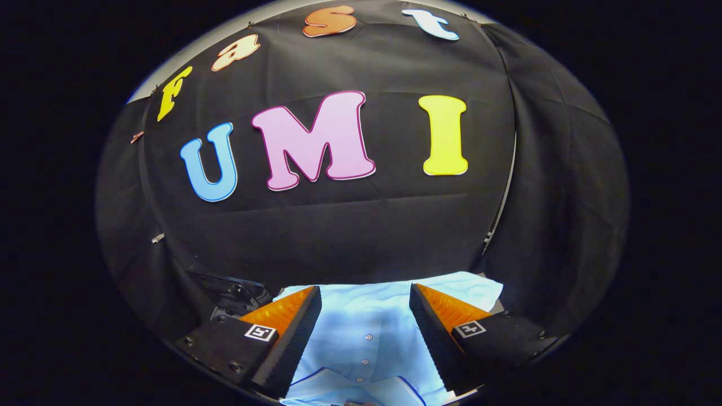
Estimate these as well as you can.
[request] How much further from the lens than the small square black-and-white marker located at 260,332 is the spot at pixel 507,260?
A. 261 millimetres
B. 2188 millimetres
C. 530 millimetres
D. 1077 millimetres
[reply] C
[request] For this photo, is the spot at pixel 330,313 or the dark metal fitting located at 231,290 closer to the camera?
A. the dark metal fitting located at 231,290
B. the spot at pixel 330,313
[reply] B
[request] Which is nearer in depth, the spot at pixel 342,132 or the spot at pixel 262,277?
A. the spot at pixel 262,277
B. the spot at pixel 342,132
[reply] B
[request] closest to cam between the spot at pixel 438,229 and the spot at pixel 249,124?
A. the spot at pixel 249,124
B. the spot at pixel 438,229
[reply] A
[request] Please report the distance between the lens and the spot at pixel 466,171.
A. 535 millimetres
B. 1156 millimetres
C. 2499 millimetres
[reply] A
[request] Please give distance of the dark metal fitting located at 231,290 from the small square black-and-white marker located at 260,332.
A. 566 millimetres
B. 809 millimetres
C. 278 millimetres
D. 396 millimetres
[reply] D
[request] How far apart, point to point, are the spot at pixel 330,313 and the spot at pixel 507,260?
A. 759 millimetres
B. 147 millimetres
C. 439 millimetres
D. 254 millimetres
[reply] A
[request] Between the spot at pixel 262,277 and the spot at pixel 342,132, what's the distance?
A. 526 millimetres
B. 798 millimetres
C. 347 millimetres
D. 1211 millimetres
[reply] B
